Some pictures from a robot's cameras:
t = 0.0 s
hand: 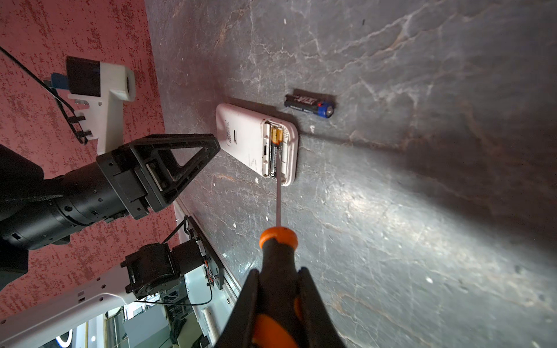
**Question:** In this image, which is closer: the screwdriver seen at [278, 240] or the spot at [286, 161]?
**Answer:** the screwdriver seen at [278, 240]

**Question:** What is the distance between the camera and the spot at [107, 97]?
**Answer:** 18.7 cm

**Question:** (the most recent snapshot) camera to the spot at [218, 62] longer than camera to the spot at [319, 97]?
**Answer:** yes

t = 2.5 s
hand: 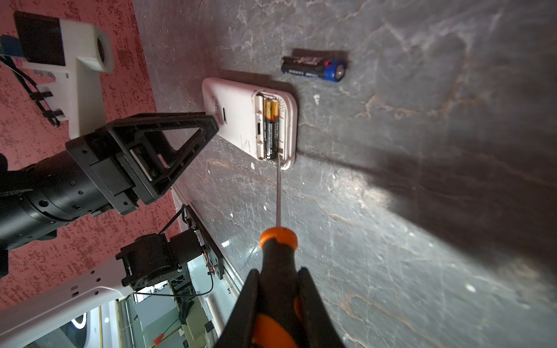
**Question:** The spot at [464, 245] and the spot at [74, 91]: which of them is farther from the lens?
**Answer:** the spot at [74, 91]

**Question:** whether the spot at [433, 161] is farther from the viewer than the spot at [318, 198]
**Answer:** no

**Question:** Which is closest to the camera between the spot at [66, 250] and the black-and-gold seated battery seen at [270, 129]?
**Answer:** the black-and-gold seated battery seen at [270, 129]

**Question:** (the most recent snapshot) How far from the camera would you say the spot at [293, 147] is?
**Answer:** 14.4 cm

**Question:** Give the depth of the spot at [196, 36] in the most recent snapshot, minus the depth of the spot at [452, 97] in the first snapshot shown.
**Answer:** 14.2 cm

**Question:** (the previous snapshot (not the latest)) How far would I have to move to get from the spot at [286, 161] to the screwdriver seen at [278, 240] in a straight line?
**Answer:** 8.5 cm

